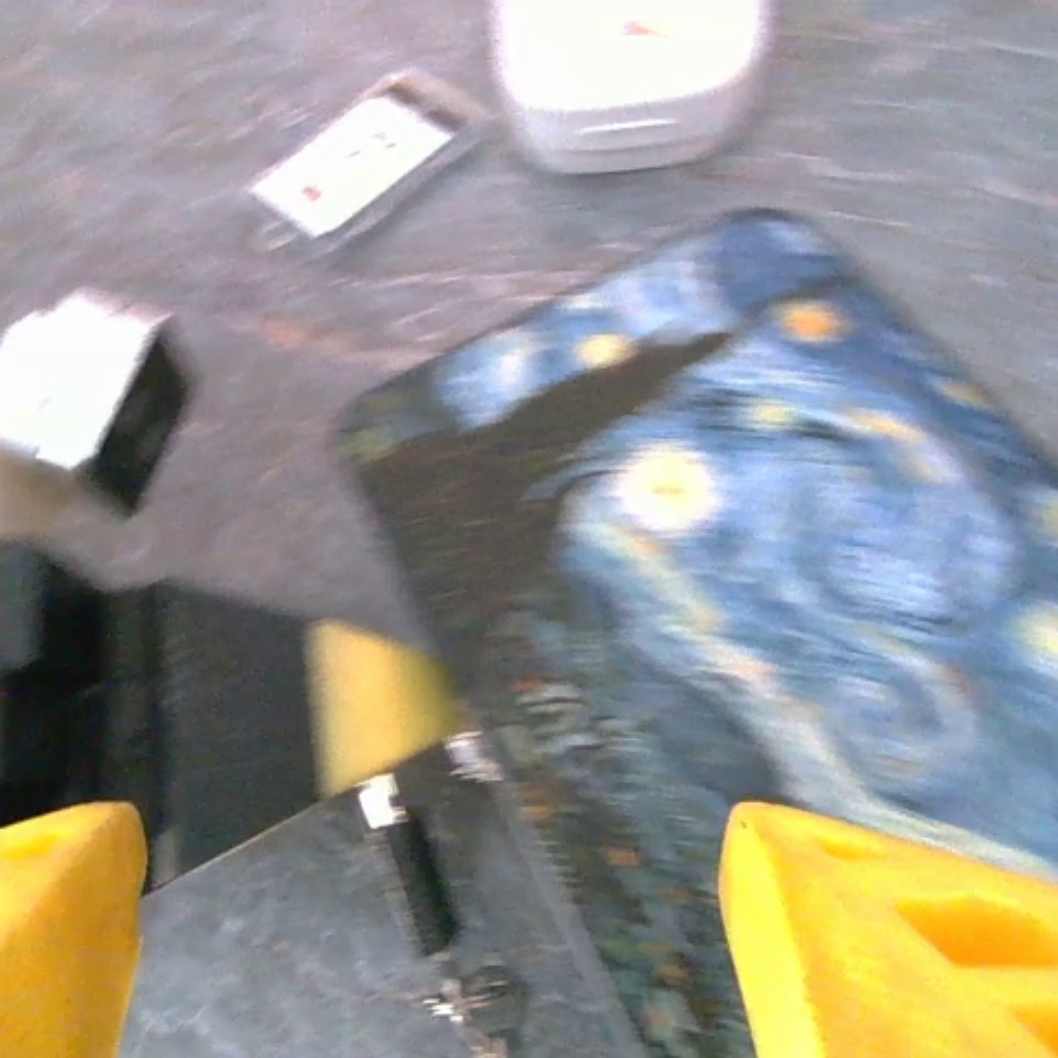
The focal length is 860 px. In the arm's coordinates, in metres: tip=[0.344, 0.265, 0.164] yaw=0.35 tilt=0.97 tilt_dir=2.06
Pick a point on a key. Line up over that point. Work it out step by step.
Key: at (479, 1015)
Spot straight below the gripper: (553, 930)
Error right in the image ≈ -0.020 m
Error up in the image ≈ -0.019 m
Image right, in the arm's axes = (cos(yaw), sin(yaw)) = (cos(0.35), sin(0.35)) = (0.939, 0.343)
Image up, in the arm's axes = (-sin(yaw), cos(yaw)) = (-0.343, 0.939)
Move = error right * image right + error up * image up = -0.020 * (0.939, 0.343) + (-0.019) * (-0.343, 0.939) = (-0.012, -0.025) m
New position = tip + move = (0.344, 0.265) + (-0.012, -0.025) = (0.332, 0.240) m
Distance to move = sqrt((-0.012)^2 + (-0.025)^2) = 0.028 m
Lined up already (within 0.02 m)? 0.028 >= 0.02, so no
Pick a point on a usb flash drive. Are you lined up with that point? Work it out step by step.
Usb flash drive: at (424, 878)
Spot straight below the gripper: (553, 930)
Error right in the image ≈ -0.023 m
Error up in the image ≈ 0.009 m
Image right, in the arm's axes = (cos(yaw), sin(yaw)) = (cos(0.35), sin(0.35)) = (0.939, 0.343)
Image up, in the arm's axes = (-sin(yaw), cos(yaw)) = (-0.343, 0.939)
Move = error right * image right + error up * image up = -0.023 * (0.939, 0.343) + 0.009 * (-0.343, 0.939) = (-0.025, 0.001) m
New position = tip + move = (0.344, 0.265) + (-0.025, 0.001) = (0.319, 0.266) m
Distance to move = sqrt((-0.025)^2 + 0.001^2) = 0.025 m
Lined up (within 0.02 m)? 0.025 >= 0.02, so no
